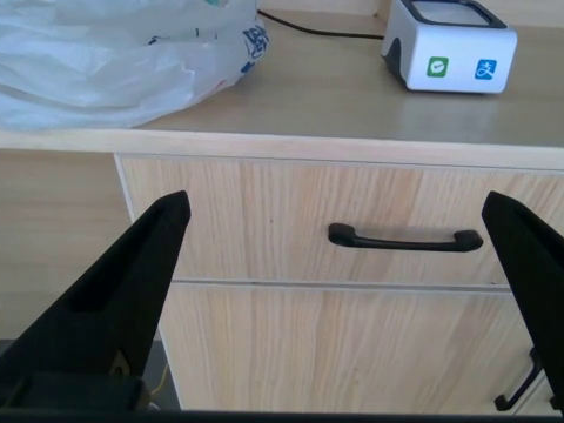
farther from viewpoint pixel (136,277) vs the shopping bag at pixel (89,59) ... shopping bag at pixel (89,59)
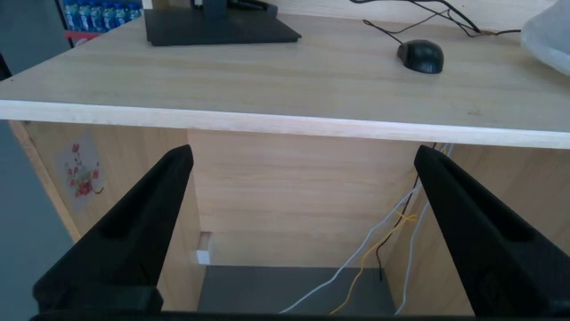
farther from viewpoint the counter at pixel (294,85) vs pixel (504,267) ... counter at pixel (294,85)
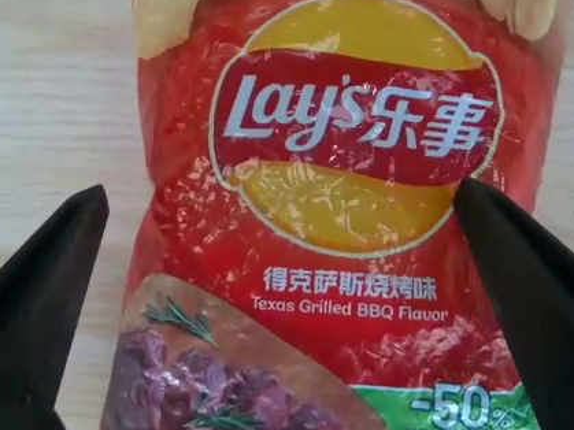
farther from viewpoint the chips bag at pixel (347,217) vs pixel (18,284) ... chips bag at pixel (347,217)
